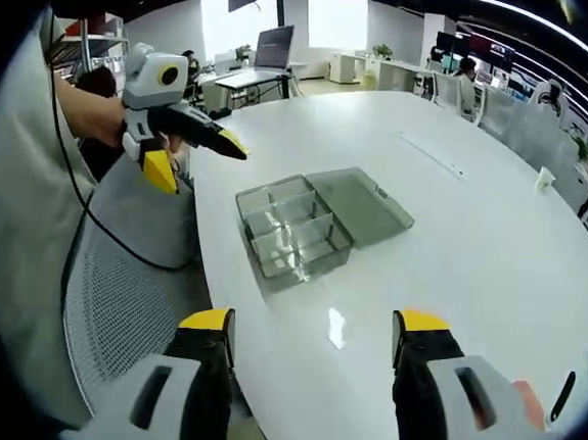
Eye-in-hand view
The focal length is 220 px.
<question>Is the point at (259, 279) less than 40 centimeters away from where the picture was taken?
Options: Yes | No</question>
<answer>Yes</answer>
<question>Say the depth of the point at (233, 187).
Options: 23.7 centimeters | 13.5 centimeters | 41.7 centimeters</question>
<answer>41.7 centimeters</answer>
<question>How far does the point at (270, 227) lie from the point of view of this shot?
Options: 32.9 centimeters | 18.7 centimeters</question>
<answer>32.9 centimeters</answer>
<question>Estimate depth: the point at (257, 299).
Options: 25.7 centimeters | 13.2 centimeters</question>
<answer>25.7 centimeters</answer>
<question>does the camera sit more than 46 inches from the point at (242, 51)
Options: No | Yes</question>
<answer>Yes</answer>
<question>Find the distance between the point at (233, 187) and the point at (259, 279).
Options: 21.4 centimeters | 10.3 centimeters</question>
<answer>21.4 centimeters</answer>
